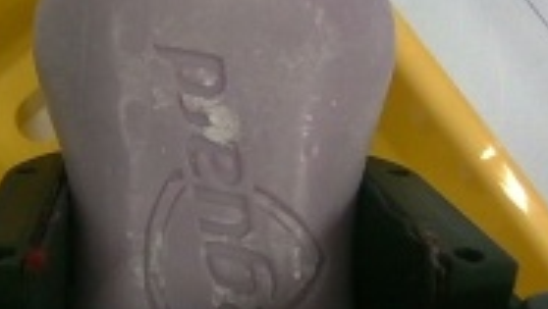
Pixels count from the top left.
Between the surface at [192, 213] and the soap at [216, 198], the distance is 0.3 cm.
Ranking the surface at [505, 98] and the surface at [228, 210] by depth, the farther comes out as the surface at [505, 98].
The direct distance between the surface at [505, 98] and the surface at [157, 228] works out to 10.8 cm.
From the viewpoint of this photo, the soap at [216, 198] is 7.3 cm away.
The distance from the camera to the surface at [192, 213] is 7.2 cm.
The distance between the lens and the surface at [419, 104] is 11.8 cm.
